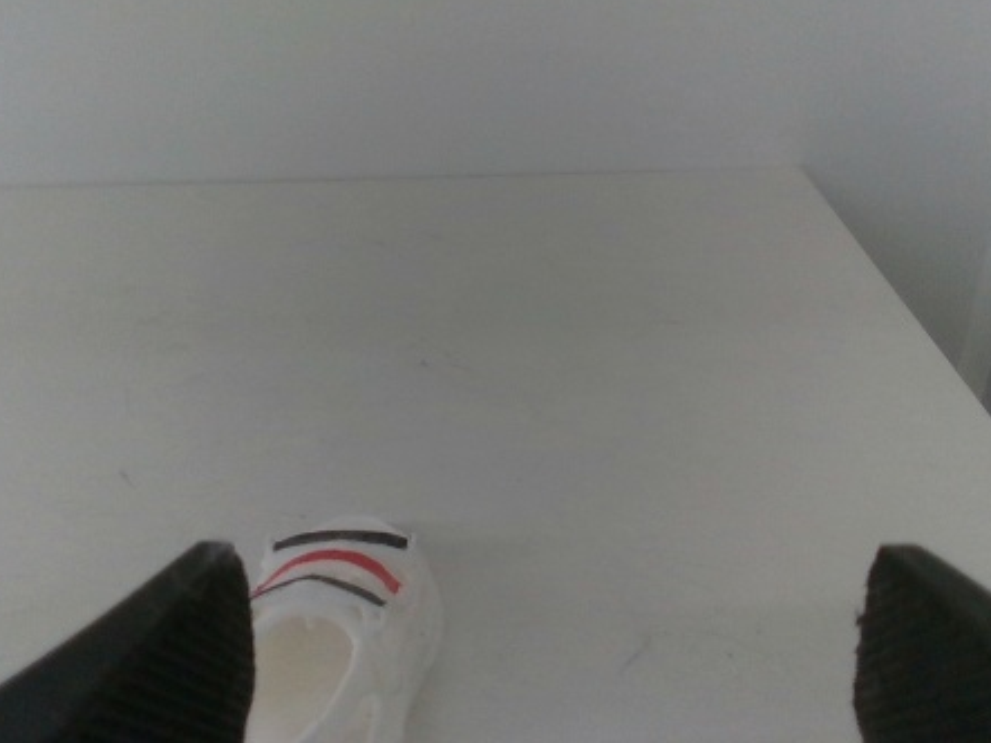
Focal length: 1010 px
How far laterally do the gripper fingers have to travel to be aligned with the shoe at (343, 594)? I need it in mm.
left by 49 millimetres
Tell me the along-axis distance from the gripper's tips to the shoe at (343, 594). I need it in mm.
about 120 millimetres
